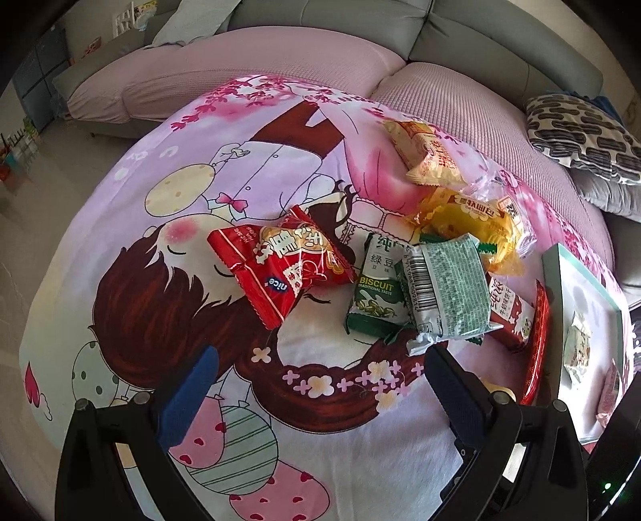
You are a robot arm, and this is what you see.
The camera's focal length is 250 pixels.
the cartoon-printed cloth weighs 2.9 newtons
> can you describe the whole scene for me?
a pink and white cloth printed with cartoon figures, flowers and balloons covers a round surface, and colourful snack packets are piled on it next to a pale tray with a green rim. black gripper jaws reach in from the bottom of the view. behind it there's a grey couch with pink striped covers and some cushions, on a shiny tiled floor.
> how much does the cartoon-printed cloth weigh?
the cartoon-printed cloth weighs 2.9 newtons.
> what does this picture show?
a two-fingered black gripper is held over a round surface covered with a cartoon-printed cloth, with a pile of snack packets and a tray on it.
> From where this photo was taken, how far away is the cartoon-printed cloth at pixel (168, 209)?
17.5 centimeters.
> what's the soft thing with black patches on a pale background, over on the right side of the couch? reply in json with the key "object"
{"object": "cushion"}
